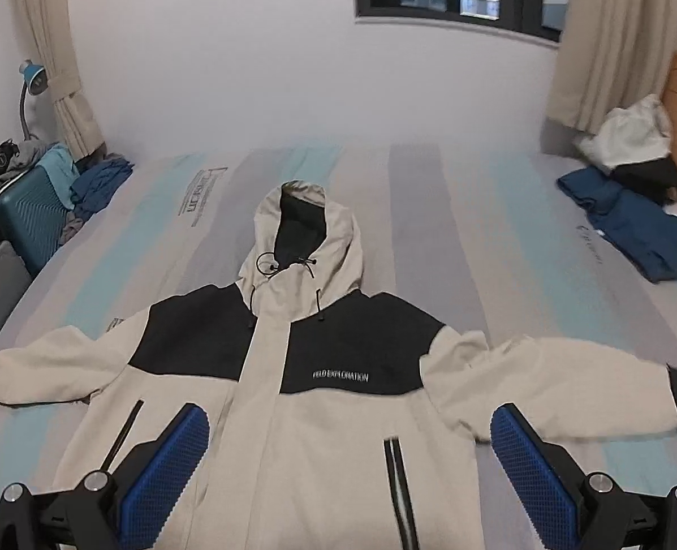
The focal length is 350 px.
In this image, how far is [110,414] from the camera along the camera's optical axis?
410mm

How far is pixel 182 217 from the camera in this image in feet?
2.754

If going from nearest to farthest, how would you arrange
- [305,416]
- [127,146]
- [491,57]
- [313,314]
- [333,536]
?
[333,536]
[305,416]
[313,314]
[491,57]
[127,146]

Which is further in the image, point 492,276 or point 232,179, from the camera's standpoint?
point 232,179

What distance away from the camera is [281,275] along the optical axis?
58.8cm

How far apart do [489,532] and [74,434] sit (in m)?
0.577

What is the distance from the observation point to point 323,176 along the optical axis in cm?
90.3

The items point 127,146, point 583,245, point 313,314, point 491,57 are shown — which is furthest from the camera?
point 127,146

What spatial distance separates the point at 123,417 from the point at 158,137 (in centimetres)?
98.1

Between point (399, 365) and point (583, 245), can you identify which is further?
point (583, 245)

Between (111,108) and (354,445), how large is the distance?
128.3 centimetres

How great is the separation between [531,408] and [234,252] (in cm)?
61.7

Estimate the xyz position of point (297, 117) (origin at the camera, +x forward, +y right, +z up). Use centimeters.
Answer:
(101.0, -13.0, 48.9)

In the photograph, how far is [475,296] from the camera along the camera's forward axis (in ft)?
1.902

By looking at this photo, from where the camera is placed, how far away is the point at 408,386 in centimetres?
42.3

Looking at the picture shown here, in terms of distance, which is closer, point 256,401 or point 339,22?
point 256,401

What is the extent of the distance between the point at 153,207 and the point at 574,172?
1221 millimetres

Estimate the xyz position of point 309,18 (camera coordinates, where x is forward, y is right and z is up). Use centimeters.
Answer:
(80.2, -9.2, 73.7)

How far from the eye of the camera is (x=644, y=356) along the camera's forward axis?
0.434m

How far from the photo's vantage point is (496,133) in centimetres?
98.7

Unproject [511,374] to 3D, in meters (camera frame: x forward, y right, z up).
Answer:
(0.428, 0.239, -0.133)

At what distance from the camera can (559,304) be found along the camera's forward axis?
550 millimetres

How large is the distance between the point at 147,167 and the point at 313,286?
88.0 centimetres
